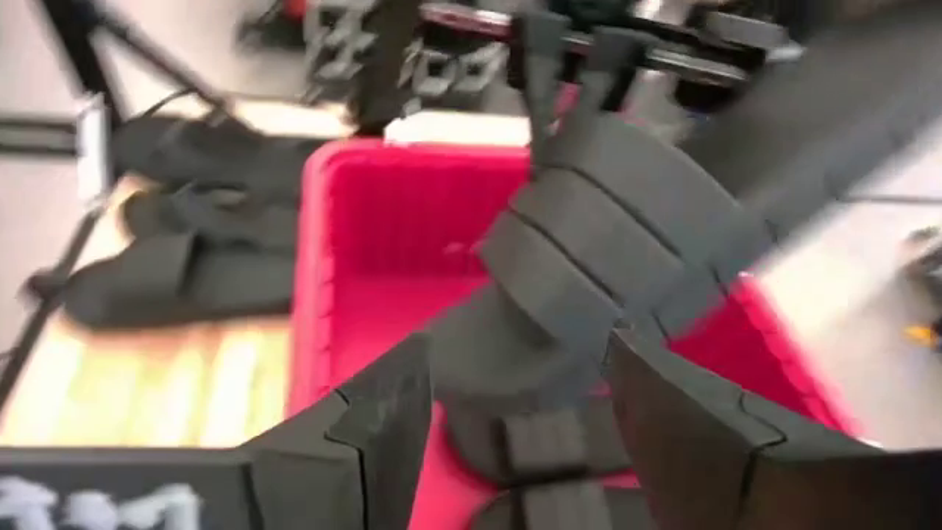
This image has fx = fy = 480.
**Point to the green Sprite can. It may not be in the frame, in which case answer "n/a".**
n/a

